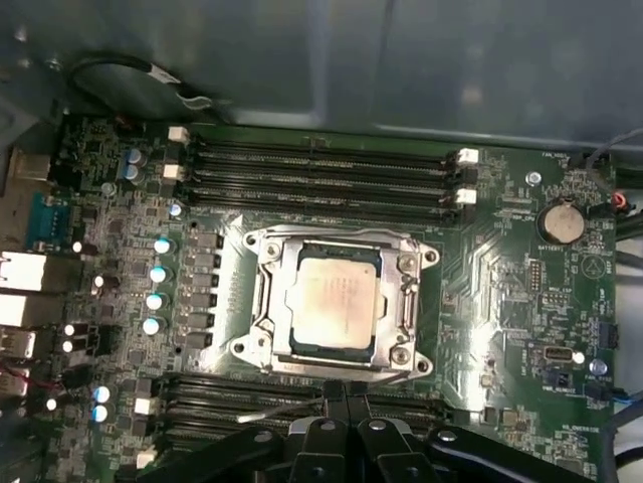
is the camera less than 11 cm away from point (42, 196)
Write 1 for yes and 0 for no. 0
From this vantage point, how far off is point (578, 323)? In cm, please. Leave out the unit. 20.2
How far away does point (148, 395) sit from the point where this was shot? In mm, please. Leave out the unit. 187
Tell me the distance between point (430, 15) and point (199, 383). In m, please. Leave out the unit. 0.188
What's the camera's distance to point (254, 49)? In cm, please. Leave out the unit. 15.7
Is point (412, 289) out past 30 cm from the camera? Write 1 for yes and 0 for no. 0
